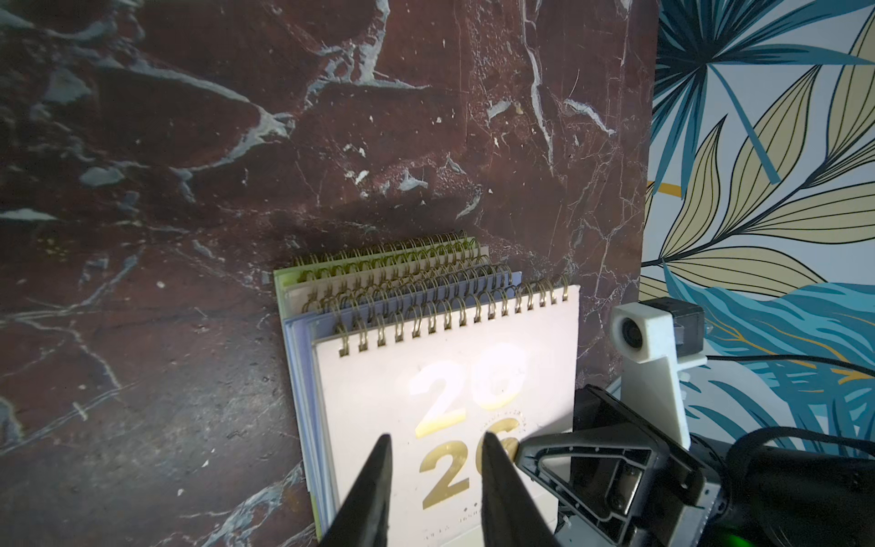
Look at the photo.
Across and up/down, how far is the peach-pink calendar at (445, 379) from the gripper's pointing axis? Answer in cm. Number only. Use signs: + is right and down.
(+0.5, +3.5)

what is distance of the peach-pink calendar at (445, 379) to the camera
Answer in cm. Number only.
16.6

